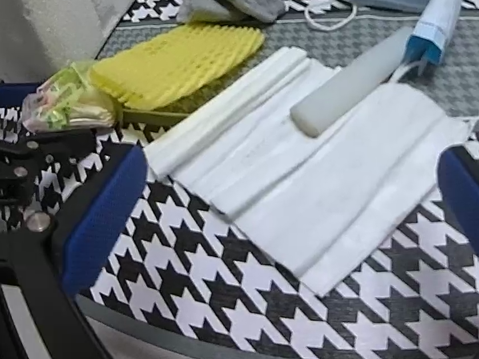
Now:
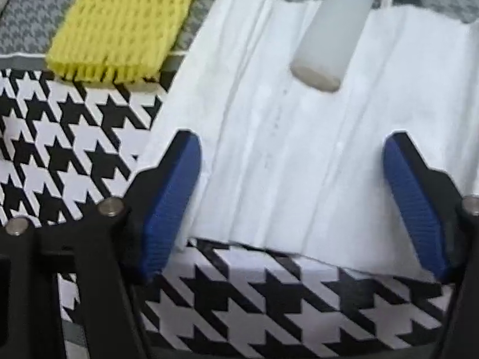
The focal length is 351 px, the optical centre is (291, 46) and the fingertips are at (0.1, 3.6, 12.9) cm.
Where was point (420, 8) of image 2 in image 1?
[419, 86]
